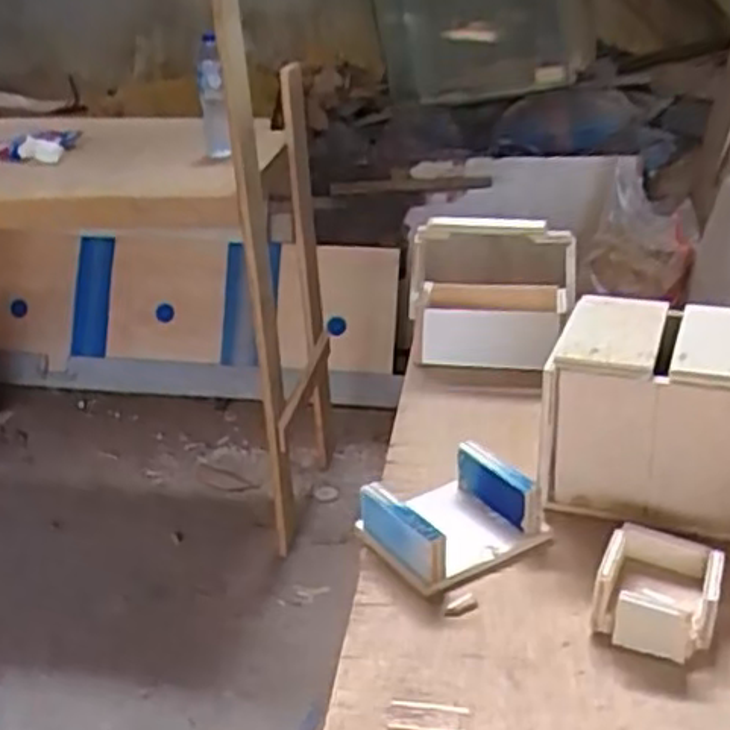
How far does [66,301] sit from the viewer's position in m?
2.621

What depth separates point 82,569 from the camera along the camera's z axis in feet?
6.240

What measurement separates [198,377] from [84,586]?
79.8cm

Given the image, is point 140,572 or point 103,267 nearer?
point 140,572

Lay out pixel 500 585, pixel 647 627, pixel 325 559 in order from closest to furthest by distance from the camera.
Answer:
pixel 647 627 < pixel 500 585 < pixel 325 559

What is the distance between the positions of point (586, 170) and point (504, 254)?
1.759 meters

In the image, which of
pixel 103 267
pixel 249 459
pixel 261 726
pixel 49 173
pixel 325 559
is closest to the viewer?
pixel 261 726

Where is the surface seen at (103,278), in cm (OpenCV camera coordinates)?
(-76.0, -25.2, 257.1)

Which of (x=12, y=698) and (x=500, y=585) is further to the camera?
(x=12, y=698)

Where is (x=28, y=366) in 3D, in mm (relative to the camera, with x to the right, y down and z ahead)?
(-997, 5, 2599)

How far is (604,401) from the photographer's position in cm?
66.2

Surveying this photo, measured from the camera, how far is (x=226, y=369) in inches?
97.99

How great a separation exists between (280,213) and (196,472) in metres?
0.757

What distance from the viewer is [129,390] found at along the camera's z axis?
2461mm

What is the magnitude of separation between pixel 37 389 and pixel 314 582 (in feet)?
3.987

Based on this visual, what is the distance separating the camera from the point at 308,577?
1.838m

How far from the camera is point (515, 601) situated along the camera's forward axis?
0.621 meters

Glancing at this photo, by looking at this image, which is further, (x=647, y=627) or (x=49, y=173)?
(x=49, y=173)

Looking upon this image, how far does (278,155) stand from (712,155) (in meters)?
1.121

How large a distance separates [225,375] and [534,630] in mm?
1974

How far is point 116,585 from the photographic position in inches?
74.02

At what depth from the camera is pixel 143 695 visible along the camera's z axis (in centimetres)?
159.2

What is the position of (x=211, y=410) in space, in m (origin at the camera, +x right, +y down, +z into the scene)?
(-0.422, 0.125, 2.432)
